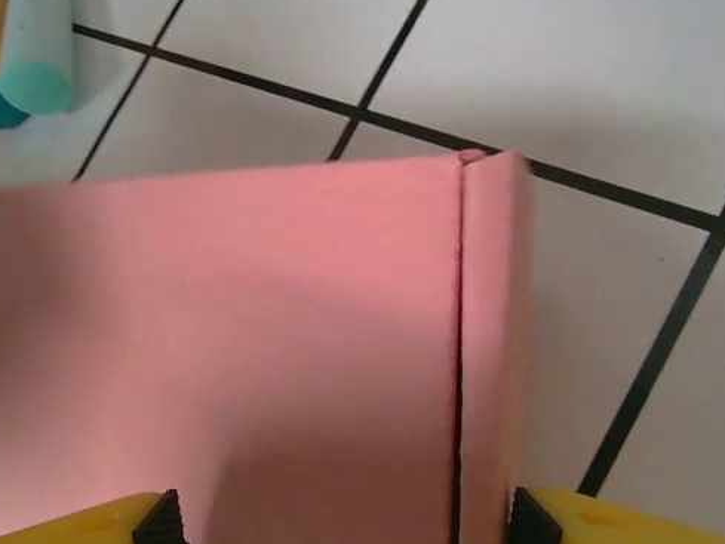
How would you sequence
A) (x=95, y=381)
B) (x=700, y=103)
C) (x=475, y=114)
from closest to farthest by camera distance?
(x=95, y=381), (x=700, y=103), (x=475, y=114)

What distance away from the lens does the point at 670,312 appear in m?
0.13

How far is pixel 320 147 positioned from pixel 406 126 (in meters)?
0.03

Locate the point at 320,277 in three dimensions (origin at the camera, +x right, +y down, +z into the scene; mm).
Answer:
(-7, 1, 95)

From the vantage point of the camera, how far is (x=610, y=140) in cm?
14.7

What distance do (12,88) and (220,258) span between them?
0.542ft

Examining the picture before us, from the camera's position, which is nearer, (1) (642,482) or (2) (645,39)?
(1) (642,482)

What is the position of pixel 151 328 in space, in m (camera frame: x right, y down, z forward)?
(-0.039, 0.010, 0.106)

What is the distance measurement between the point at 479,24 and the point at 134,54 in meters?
0.14

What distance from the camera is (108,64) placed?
0.23 metres

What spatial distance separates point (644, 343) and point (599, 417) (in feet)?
0.06

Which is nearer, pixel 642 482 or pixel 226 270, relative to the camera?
pixel 226 270

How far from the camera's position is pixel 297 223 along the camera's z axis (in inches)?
3.81

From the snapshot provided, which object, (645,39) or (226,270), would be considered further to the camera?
(645,39)

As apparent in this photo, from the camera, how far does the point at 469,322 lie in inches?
3.44

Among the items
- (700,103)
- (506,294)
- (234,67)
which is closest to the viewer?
(506,294)

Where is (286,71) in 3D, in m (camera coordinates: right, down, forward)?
(-0.025, -0.065, 0.194)

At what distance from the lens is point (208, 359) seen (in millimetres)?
102

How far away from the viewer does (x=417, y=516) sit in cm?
8.9

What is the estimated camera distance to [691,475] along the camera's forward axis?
11.8 centimetres

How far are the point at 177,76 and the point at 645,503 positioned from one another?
0.20 metres

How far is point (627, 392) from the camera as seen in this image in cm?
12.7
